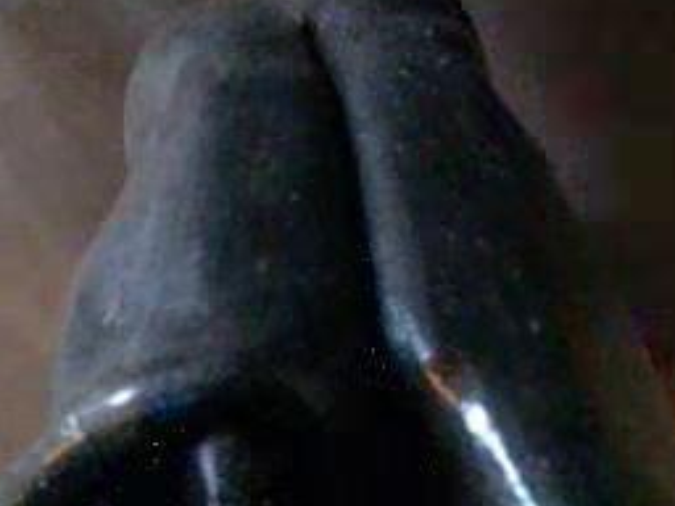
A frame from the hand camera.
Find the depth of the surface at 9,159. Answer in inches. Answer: Approx. 8in.
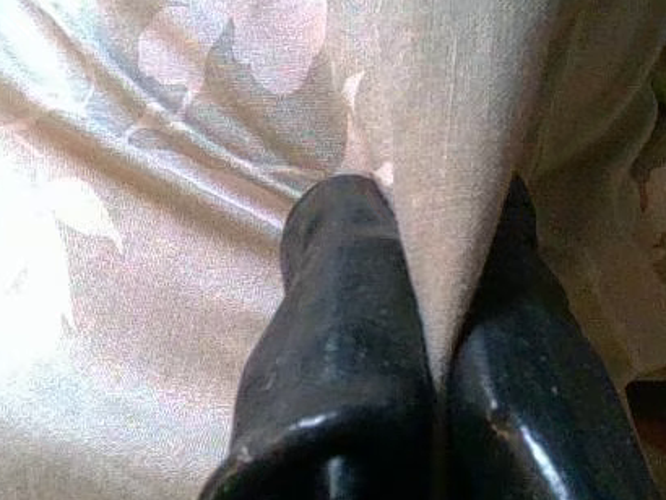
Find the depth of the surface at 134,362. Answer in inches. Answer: Approx. 4in.
